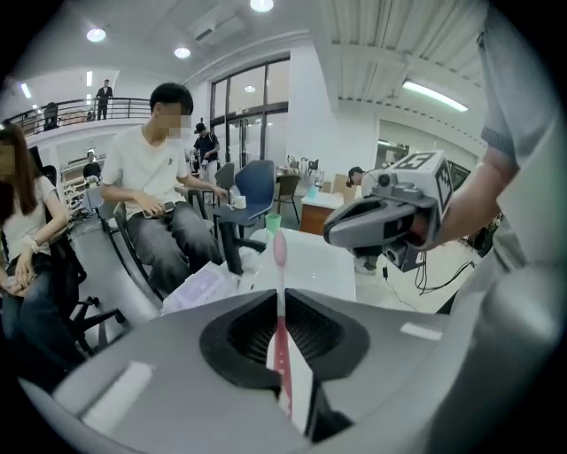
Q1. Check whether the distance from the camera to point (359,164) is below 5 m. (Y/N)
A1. Y

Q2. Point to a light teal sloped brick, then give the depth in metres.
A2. I can't answer that: there isn't a light teal sloped brick in the photo.

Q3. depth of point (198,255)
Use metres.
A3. Around 0.46 m.

